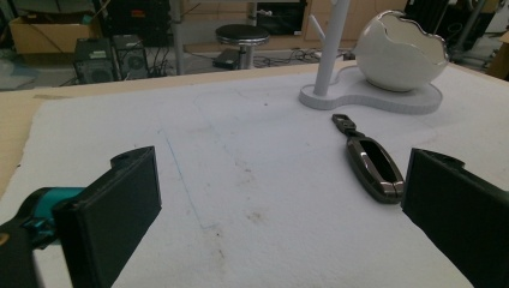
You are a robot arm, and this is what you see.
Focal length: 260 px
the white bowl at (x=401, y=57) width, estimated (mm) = 123
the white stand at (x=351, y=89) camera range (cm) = 40.5
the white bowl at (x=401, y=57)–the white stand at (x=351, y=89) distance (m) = 0.079
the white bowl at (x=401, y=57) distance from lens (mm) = 361
